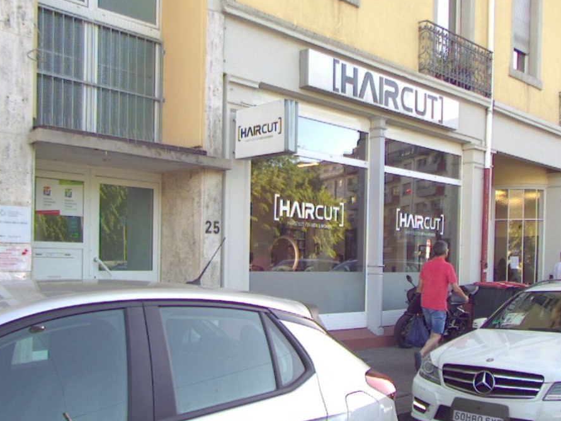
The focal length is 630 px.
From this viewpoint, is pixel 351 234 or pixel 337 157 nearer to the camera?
pixel 337 157

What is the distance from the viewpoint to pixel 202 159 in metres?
7.47

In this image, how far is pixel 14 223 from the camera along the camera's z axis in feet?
19.8

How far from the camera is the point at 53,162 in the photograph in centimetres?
724

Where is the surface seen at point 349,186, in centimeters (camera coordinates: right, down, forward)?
(110, -36, 1039)

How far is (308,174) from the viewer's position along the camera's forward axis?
16.4 m

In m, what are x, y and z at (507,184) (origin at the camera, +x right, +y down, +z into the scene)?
(5.57, -0.57, 16.09)

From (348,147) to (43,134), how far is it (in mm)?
5217

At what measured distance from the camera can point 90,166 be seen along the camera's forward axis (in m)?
7.59

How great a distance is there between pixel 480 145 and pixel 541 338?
24.6ft

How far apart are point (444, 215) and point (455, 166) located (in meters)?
1.17

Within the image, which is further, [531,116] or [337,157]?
[531,116]

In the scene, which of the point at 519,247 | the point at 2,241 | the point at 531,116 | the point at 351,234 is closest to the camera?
the point at 2,241

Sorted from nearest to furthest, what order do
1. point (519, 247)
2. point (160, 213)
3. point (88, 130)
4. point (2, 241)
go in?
point (2, 241) < point (88, 130) < point (160, 213) < point (519, 247)

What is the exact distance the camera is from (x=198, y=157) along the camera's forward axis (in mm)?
7445

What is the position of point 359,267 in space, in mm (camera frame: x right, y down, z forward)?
(1290, 914, 10431)

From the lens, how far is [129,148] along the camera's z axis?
675 centimetres

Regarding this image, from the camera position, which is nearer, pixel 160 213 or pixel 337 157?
pixel 160 213

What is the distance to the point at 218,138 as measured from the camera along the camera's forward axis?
311 inches

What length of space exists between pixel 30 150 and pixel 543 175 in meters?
13.1

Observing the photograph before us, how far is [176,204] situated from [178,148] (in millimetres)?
1091

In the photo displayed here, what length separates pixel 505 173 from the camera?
16062 mm

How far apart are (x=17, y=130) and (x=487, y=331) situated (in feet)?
16.2
